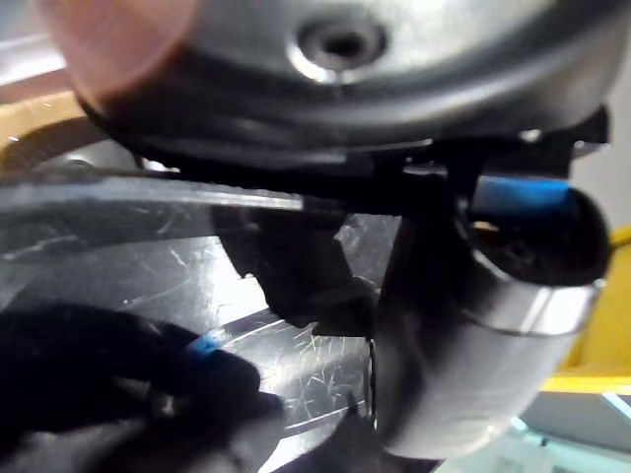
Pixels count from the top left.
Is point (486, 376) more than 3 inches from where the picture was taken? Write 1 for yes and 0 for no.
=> 0
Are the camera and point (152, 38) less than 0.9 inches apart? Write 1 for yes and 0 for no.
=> 0
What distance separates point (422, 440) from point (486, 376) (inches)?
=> Around 1.4 inches.
